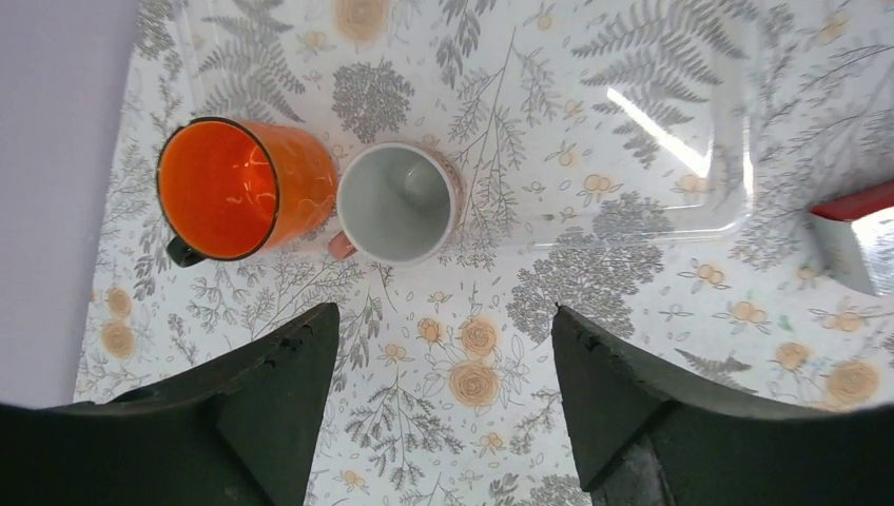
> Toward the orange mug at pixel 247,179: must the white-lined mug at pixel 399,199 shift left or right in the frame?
left
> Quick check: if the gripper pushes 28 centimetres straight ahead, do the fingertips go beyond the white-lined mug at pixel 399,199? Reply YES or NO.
YES
